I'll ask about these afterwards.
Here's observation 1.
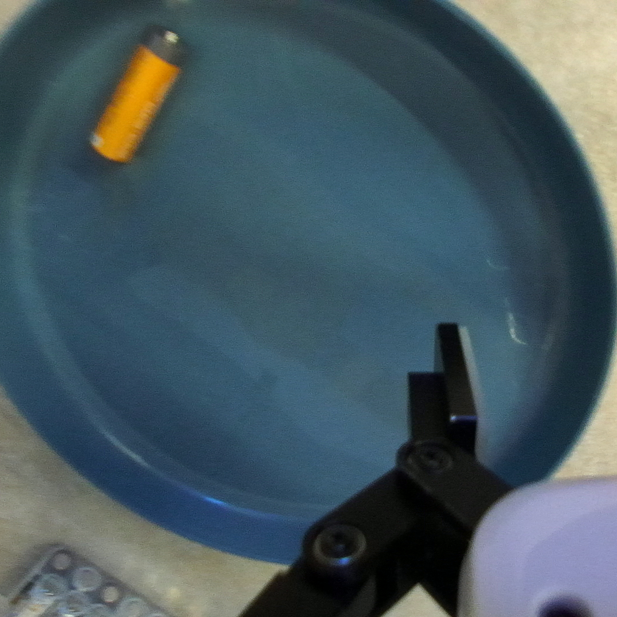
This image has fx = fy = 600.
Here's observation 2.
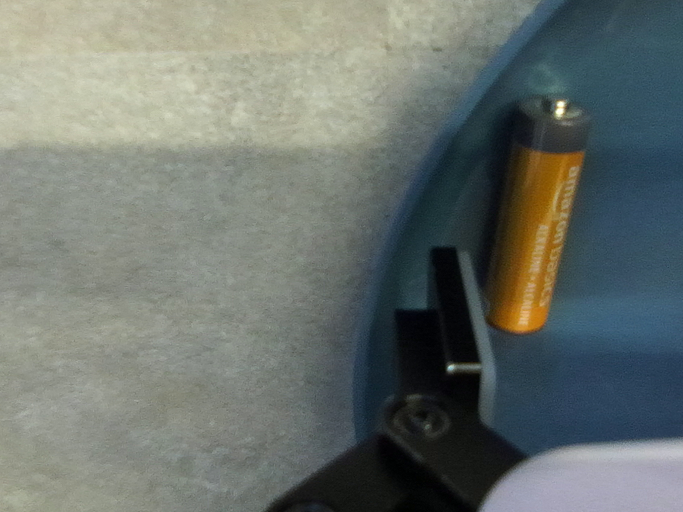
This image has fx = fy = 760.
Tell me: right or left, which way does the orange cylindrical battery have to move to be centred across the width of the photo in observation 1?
right
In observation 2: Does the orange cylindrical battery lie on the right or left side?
right
